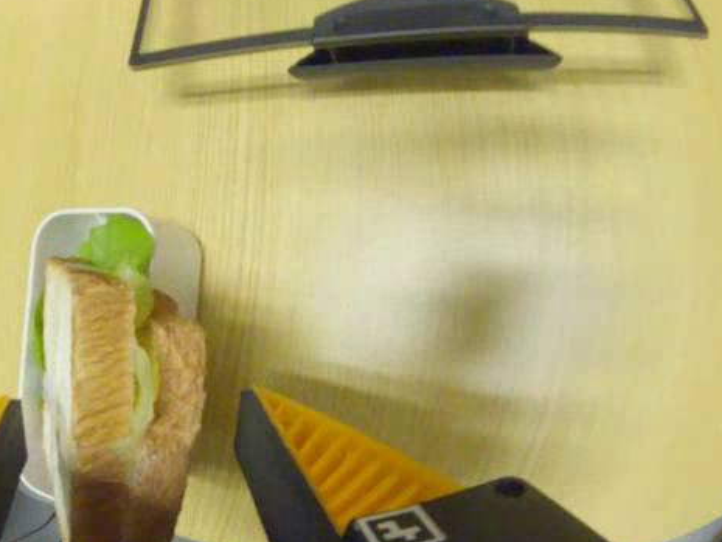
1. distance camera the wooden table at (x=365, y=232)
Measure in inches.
Maybe 7.8 in.
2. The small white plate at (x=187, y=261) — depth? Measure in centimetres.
It's about 20.7 cm away.
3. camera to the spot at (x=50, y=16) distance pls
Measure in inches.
It's about 9.9 in away.
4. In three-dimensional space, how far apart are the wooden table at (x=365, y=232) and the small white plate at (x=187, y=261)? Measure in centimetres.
roughly 7.7 cm
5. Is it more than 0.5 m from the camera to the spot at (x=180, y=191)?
no
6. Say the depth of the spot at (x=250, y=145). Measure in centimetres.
Close to 21.3 cm.
